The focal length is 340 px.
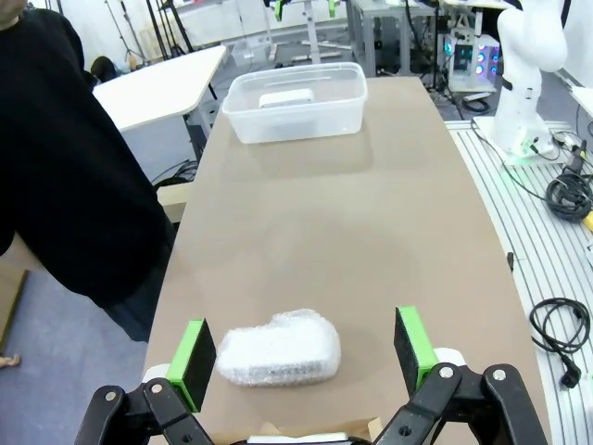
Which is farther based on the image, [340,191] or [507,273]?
[340,191]

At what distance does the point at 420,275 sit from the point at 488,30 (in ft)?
9.844

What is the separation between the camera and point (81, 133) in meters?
0.499

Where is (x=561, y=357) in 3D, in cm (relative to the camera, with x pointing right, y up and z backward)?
(48.8, -24.1, -45.8)

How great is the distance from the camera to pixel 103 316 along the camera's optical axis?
1.619m

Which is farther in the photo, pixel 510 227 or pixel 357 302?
pixel 510 227

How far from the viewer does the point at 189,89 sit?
107.4cm

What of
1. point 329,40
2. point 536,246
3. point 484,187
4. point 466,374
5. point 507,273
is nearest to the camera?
point 466,374

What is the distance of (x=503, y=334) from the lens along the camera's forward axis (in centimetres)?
41.6

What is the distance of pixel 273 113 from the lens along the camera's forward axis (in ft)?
2.282

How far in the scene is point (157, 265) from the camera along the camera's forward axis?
30.20 inches

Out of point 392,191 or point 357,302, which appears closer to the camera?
point 357,302

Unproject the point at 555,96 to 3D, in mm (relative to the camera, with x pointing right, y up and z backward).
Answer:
(2338, 1197, -2270)

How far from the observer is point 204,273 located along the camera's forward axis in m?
0.565

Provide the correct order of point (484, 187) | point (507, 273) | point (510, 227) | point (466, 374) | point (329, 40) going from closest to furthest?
point (466, 374) → point (507, 273) → point (510, 227) → point (484, 187) → point (329, 40)

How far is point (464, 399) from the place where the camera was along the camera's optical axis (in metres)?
0.085

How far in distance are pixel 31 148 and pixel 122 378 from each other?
4.556ft

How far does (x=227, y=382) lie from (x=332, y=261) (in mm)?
251

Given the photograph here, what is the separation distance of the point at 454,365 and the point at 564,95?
353.8cm

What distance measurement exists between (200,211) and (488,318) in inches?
22.04

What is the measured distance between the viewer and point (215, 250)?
593 mm

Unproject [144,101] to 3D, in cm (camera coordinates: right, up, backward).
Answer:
(-57.6, 46.9, -109.9)

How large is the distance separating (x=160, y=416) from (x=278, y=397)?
14.80 inches
